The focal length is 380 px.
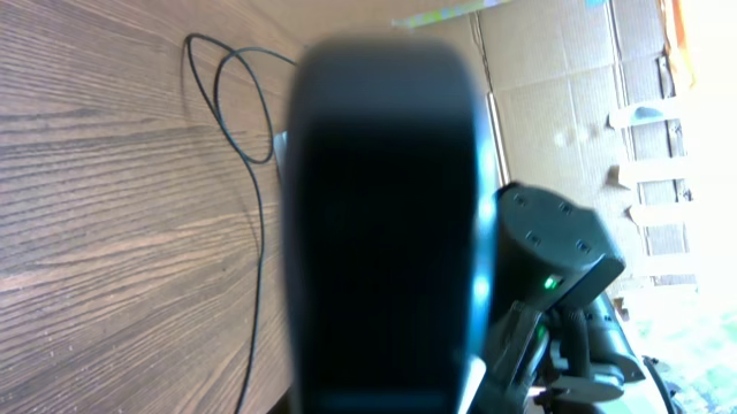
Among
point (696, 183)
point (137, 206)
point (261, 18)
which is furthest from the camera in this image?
point (696, 183)

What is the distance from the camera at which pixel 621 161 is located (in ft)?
3.058

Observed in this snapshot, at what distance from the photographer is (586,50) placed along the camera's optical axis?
912 mm

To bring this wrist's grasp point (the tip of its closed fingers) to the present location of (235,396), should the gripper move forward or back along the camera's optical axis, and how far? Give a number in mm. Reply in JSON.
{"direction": "back", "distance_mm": 36}

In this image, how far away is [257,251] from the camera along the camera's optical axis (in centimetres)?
55.0

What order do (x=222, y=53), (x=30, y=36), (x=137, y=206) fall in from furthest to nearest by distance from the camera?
(x=222, y=53), (x=137, y=206), (x=30, y=36)

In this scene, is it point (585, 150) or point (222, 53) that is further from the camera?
point (585, 150)

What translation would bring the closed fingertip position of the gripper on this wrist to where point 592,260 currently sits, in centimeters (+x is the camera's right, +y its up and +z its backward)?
(11.4, 0.7, -9.3)

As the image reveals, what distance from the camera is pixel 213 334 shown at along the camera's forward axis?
1.386 feet

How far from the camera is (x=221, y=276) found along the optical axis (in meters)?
0.459

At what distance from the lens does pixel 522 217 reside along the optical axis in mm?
200

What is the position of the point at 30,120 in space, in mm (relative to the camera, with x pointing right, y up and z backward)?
(-253, 65, -276)

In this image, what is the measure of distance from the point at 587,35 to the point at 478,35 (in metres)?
0.260

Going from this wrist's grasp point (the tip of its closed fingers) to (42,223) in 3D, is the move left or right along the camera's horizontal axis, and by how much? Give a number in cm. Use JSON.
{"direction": "left", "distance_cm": 23.8}

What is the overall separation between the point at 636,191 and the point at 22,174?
1.139 meters

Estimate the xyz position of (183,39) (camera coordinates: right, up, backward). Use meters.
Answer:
(-0.238, 0.216, -0.475)

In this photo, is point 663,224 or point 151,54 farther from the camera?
point 663,224

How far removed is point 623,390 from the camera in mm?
224

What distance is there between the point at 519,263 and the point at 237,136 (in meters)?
0.479

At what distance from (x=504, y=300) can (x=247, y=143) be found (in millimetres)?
486

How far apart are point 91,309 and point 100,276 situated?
0.027m

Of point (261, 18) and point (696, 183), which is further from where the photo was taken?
point (696, 183)

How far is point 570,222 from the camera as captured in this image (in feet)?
0.672

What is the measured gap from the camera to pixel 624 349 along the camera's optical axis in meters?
0.233

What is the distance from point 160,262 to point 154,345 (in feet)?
0.256

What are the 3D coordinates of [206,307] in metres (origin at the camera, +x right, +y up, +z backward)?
(-0.184, -0.113, -0.420)

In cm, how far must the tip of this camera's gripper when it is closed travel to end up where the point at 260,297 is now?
47.3
